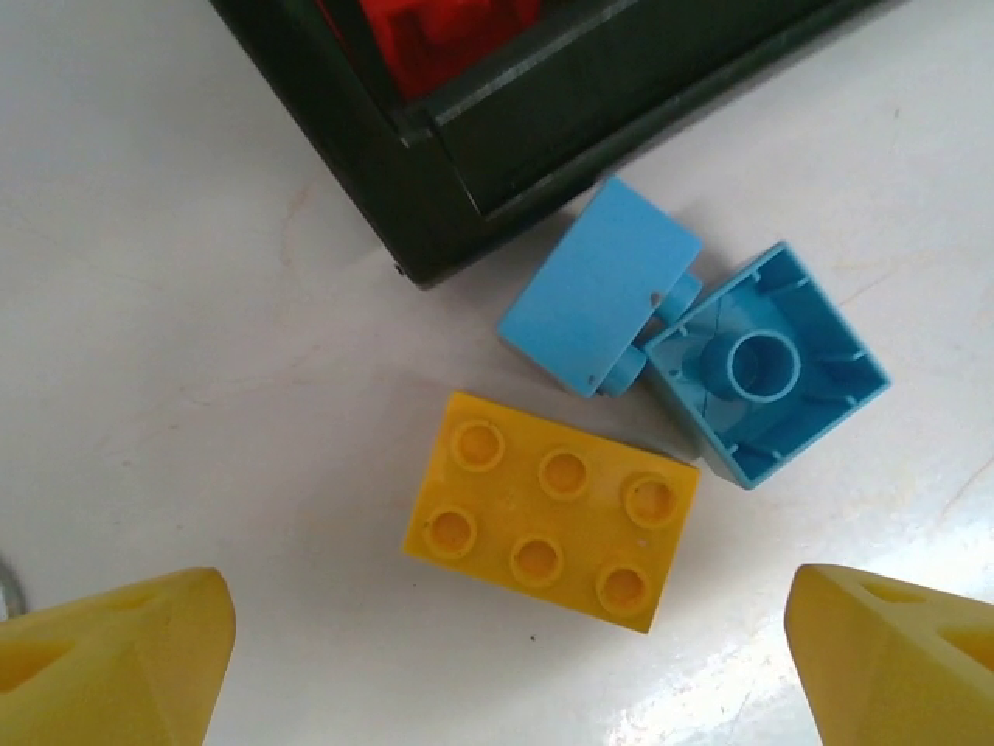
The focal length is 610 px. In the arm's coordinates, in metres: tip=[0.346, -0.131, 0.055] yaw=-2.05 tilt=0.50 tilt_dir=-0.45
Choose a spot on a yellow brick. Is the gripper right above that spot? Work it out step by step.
Yellow brick: pixel (550, 512)
Where the gripper would land: (509, 570)
Offset right in the picture ≈ 0.008 m
Offset up in the picture ≈ 0.011 m
Picture right, in the arm's axes = (cos(yaw), sin(yaw)) = (cos(-2.05), sin(-2.05)) = (-0.461, -0.887)
Picture up, in the arm's axes = (-sin(yaw), cos(yaw)) = (0.887, -0.461)
Move = offset right × picture right + offset up × picture up = 0.008 × (-0.461, -0.887) + 0.011 × (0.887, -0.461) = (0.006, -0.012) m
New position = tip + move = (0.346, -0.131) + (0.006, -0.012) = (0.352, -0.143) m
Distance to move = √(0.006² + (-0.012)²) = 0.013 m
Lined up (within 0.02 m)? 0.013 < 0.02, so yes
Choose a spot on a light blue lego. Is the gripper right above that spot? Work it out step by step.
Light blue lego: pixel (615, 272)
Where the gripper would land: (509, 570)
Offset right in the picture ≈ 0.018 m
Offset up in the picture ≈ 0.051 m
Picture right, in the arm's axes = (cos(yaw), sin(yaw)) = (cos(-2.05), sin(-2.05)) = (-0.461, -0.887)
Picture up, in the arm's axes = (-sin(yaw), cos(yaw)) = (0.887, -0.461)
Move = offset right × picture right + offset up × picture up = 0.018 × (-0.461, -0.887) + 0.051 × (0.887, -0.461) = (0.037, -0.039) m
New position = tip + move = (0.346, -0.131) + (0.037, -0.039) = (0.383, -0.170) m
Distance to move = √(0.037² + (-0.039)²) = 0.054 m
Lined up (within 0.02 m)? 0.054 ≥ 0.02, so no
